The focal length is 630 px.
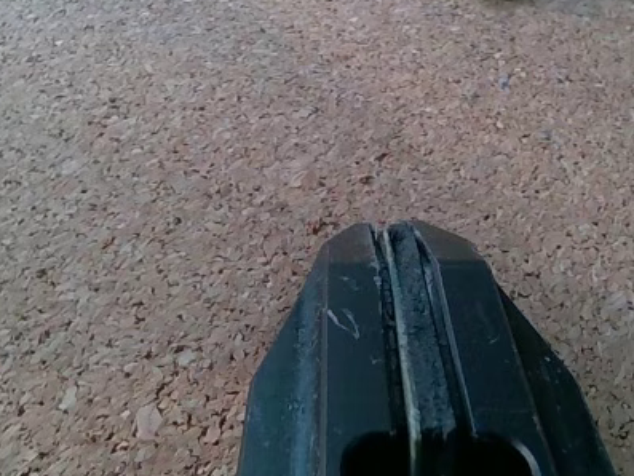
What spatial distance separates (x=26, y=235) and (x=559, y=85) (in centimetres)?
11.7

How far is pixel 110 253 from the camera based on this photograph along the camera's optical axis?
0.112m

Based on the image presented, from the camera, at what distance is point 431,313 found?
0.244ft

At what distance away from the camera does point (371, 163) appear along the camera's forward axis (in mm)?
126

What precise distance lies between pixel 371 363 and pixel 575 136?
0.288ft

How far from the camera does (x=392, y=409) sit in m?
0.064

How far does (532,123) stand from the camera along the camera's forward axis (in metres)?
0.134

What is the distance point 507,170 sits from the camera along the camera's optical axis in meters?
0.125

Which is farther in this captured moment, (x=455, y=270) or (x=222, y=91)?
(x=222, y=91)

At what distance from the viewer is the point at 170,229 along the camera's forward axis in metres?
0.115

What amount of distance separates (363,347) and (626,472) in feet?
0.159

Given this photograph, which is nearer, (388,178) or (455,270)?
(455,270)

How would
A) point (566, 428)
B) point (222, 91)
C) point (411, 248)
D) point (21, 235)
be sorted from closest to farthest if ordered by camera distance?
point (566, 428) < point (411, 248) < point (21, 235) < point (222, 91)

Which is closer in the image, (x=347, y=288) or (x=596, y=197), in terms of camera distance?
(x=347, y=288)

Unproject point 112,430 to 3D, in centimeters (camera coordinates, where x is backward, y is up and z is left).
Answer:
(-9.3, -2.8, 2.9)

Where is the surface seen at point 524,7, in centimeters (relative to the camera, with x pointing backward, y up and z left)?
(-16.1, 6.1, -5.5)

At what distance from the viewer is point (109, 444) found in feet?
0.300

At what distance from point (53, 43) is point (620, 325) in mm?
136

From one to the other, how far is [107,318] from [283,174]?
42 mm

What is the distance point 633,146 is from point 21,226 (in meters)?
0.123

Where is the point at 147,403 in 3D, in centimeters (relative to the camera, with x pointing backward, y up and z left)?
(-9.5, -2.4, 2.5)

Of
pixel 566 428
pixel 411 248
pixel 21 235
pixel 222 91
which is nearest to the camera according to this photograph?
pixel 566 428

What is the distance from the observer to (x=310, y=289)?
9.0 centimetres
